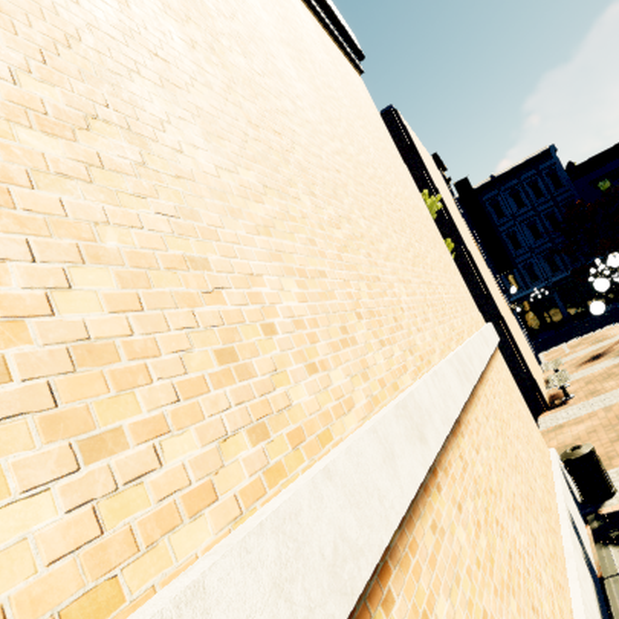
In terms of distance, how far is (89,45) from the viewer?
188cm

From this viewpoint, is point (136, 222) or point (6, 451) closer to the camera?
point (6, 451)

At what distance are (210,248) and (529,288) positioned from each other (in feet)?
136

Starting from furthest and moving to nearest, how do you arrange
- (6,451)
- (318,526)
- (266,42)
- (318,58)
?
1. (318,58)
2. (266,42)
3. (318,526)
4. (6,451)

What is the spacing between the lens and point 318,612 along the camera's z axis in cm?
137

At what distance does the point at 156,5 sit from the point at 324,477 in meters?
2.50

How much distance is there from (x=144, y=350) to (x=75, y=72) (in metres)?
1.04

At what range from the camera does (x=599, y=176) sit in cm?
3601

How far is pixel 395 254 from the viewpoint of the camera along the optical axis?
494 centimetres

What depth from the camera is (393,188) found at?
22.8 ft

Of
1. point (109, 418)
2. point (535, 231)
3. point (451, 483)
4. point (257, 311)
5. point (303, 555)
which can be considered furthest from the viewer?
point (535, 231)

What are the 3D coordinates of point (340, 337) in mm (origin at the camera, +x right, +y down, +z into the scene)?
(180, 148, 2681)

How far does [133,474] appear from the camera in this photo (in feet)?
3.97

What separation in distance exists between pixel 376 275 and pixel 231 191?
1856 mm

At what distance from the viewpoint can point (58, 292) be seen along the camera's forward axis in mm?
1266

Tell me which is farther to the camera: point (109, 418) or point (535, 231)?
point (535, 231)

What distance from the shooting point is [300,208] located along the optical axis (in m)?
3.08

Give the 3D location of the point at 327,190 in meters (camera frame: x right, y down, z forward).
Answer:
(0.16, -0.95, 3.84)

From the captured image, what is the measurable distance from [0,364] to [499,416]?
5.81 m

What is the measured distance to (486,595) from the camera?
281 centimetres

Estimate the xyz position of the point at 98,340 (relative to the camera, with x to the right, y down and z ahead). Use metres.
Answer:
(-0.53, 0.08, 1.30)

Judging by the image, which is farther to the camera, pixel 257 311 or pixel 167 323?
pixel 257 311

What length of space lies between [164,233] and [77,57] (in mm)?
700
